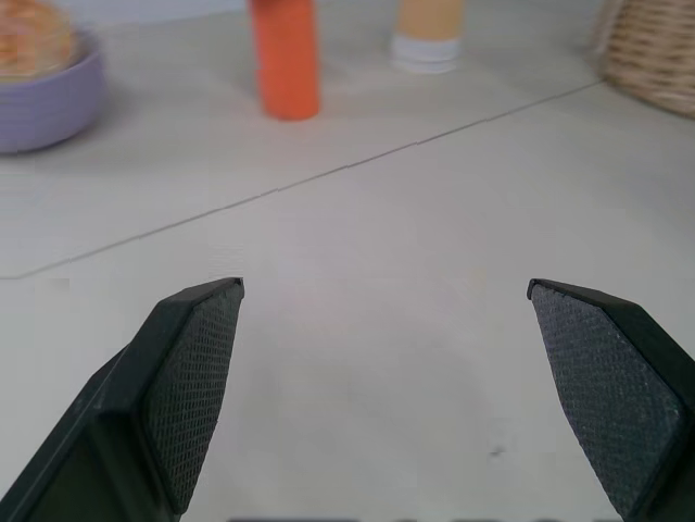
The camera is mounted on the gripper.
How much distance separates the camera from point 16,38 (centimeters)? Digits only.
26.5
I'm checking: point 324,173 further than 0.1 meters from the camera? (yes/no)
yes
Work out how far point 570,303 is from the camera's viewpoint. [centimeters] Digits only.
8.6
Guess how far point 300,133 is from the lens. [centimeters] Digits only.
31.9
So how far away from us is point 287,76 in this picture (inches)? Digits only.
12.5
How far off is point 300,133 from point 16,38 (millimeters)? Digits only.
185
